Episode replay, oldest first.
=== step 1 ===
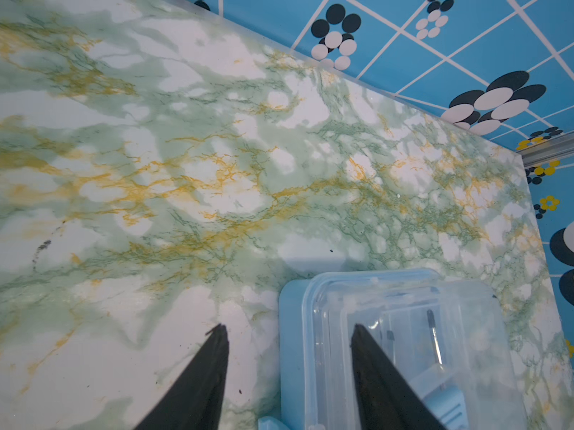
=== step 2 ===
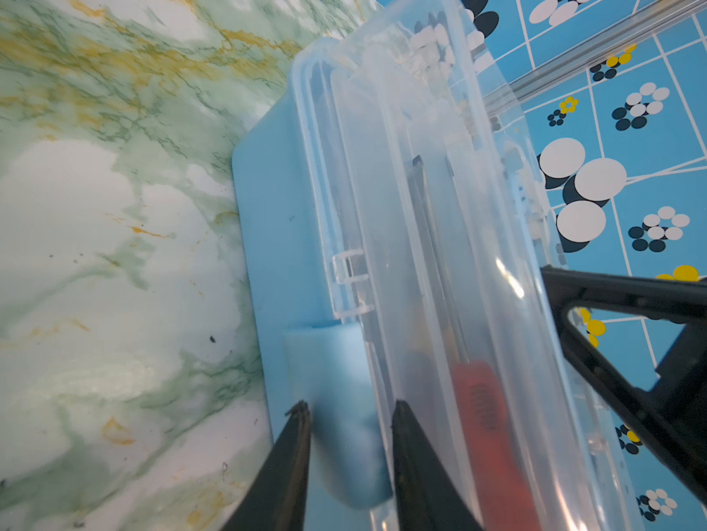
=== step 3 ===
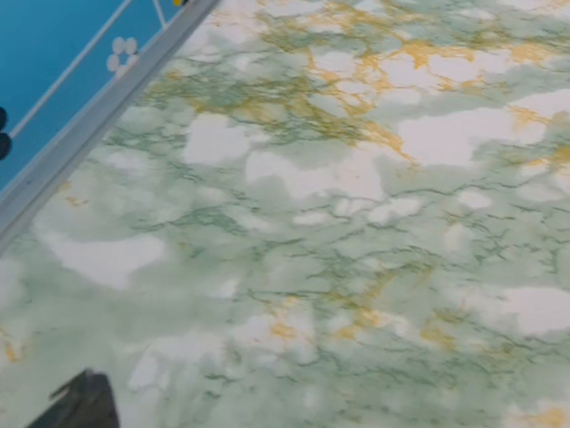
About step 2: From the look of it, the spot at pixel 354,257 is 10.9 centimeters from the camera.
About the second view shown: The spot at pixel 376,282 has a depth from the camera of 10.7 centimeters.
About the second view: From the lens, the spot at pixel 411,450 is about 7.5 centimeters away.
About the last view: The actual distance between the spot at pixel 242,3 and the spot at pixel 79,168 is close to 18.3 centimeters.
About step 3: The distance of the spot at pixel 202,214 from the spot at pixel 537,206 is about 18.5 centimeters.
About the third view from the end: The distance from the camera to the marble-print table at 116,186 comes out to 20.6 centimeters.
